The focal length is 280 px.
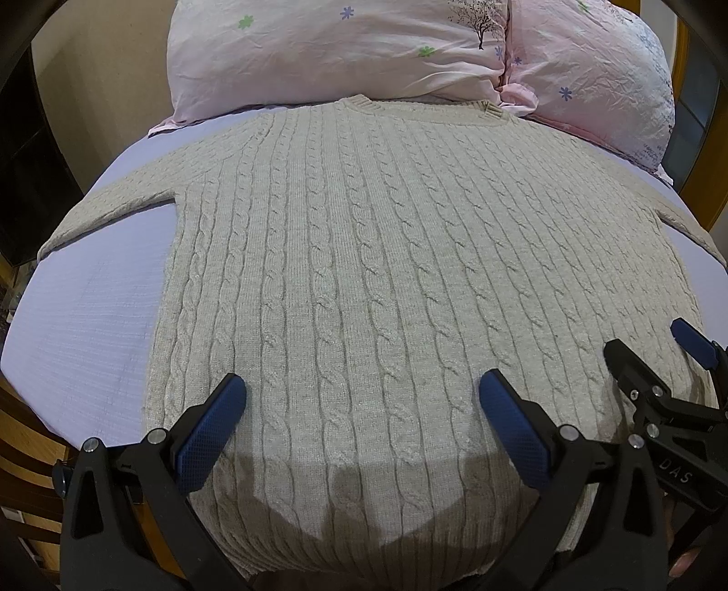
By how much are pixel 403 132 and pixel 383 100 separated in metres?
0.121

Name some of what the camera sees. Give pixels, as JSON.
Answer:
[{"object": "light purple bed sheet", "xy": [91, 309]}, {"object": "pale grey cable-knit sweater", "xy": [364, 255]}]

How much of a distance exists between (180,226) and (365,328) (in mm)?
139

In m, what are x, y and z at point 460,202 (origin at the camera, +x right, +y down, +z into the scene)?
(0.063, -0.060, 0.165)

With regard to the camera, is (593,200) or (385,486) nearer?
(385,486)

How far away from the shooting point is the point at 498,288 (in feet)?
0.423

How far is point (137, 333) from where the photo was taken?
114 mm

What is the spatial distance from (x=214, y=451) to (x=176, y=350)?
59 mm

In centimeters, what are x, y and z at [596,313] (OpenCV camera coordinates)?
(13.4, 0.9, 11.9)

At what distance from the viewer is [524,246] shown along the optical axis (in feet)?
0.475

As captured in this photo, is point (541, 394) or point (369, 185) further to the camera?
point (369, 185)

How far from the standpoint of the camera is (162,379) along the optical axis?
102mm

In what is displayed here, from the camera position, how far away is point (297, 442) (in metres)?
0.094

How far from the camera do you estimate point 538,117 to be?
0.297 metres

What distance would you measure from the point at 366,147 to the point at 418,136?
0.182 ft

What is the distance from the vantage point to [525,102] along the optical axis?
0.922 feet

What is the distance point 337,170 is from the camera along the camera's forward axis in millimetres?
183

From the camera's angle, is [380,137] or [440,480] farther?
[380,137]
